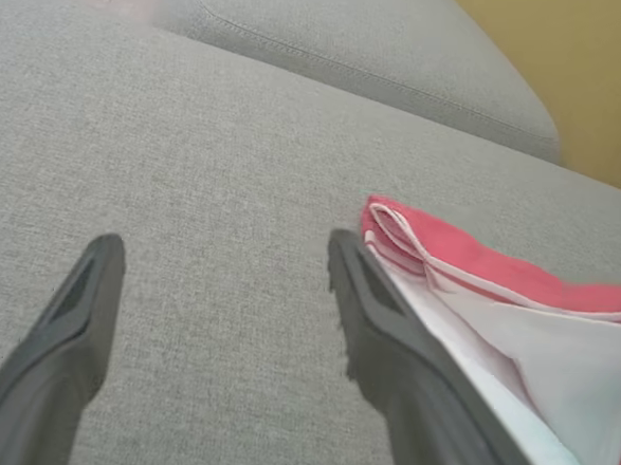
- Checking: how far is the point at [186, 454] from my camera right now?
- about 17.0 cm
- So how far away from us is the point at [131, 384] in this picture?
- about 17.6 cm
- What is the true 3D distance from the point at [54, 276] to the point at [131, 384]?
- about 5.3 cm
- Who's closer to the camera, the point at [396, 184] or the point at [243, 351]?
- the point at [243, 351]
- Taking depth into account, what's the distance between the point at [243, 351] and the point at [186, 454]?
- about 4.6 cm
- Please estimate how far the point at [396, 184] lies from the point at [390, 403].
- about 26.7 cm
